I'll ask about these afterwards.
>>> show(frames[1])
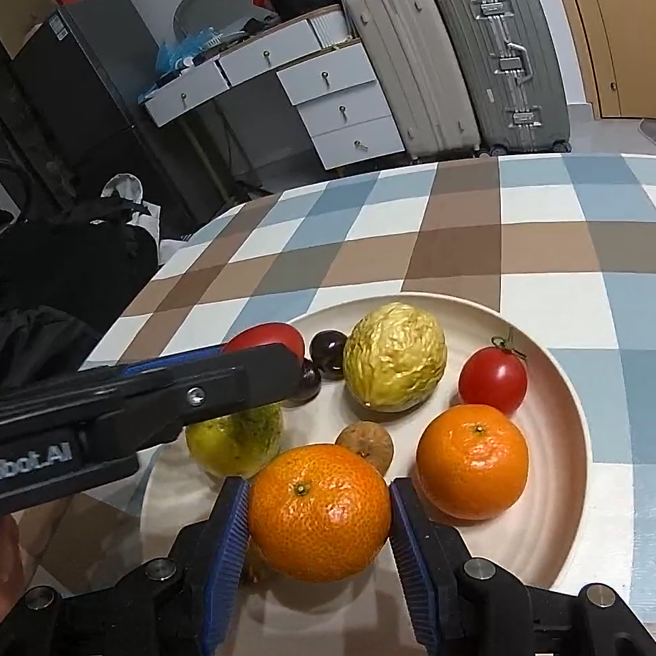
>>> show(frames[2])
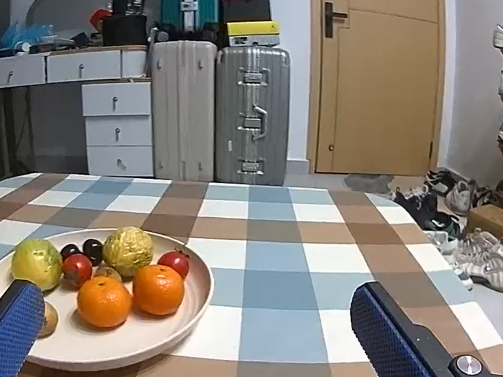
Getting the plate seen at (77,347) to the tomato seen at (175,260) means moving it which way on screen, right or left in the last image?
Right.
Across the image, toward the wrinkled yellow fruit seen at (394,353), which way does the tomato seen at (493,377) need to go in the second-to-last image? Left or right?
Left.
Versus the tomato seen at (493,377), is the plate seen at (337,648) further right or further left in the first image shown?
Left.
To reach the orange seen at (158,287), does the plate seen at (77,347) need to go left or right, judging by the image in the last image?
Right.
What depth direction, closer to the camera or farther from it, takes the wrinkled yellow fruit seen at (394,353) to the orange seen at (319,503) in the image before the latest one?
Closer.
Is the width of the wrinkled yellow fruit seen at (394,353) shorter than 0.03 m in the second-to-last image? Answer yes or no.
No.
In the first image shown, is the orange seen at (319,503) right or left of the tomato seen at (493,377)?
Left.
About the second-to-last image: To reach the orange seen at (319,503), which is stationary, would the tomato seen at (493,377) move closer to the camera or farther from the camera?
Closer.
